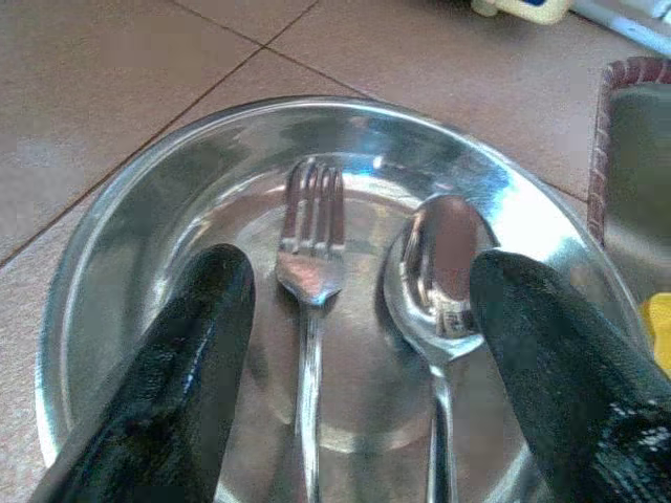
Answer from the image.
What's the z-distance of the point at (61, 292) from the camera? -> About 0.104 m
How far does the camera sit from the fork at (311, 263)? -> About 0.143 m
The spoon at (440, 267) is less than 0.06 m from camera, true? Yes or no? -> No
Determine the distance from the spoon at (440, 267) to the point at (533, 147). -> About 0.132 m
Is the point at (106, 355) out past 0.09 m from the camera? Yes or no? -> Yes
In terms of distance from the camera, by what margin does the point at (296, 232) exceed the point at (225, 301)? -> About 0.067 m
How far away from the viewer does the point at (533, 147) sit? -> About 0.227 m
